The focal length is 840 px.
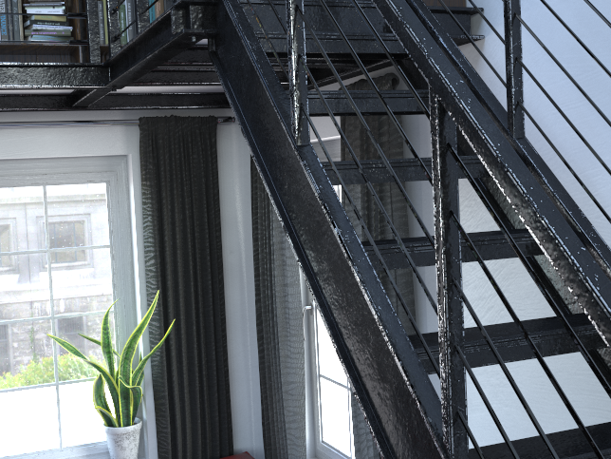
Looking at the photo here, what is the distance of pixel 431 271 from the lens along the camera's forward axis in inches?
116

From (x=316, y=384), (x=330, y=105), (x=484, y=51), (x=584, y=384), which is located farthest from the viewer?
(x=316, y=384)

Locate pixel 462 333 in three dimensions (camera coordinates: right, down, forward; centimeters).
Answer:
(24, 16, 132)

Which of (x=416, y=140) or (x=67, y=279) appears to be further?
(x=67, y=279)

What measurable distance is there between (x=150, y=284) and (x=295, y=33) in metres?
2.66

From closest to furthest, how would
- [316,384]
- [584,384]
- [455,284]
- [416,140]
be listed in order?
[455,284] < [584,384] < [416,140] < [316,384]

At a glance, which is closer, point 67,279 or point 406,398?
point 406,398

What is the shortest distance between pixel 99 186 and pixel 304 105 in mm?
2762

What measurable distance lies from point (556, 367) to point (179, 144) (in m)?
2.43

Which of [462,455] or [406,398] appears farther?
[406,398]

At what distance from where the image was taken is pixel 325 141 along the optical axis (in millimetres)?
3967

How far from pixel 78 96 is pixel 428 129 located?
1.89m

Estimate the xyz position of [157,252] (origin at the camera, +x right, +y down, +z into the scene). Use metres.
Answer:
(-0.74, 0.11, 4.19)

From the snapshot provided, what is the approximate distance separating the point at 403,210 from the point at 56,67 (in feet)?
4.70

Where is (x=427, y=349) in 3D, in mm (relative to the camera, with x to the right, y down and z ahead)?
(200, 196, 1390)

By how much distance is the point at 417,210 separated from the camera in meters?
3.01

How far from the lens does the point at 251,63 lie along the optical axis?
2.04m

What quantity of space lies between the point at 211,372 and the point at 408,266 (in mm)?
2787

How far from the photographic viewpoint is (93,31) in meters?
3.24

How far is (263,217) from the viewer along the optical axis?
4080mm

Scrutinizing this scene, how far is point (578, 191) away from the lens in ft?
7.41

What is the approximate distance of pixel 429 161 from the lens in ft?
6.37

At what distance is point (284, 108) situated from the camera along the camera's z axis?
1870mm
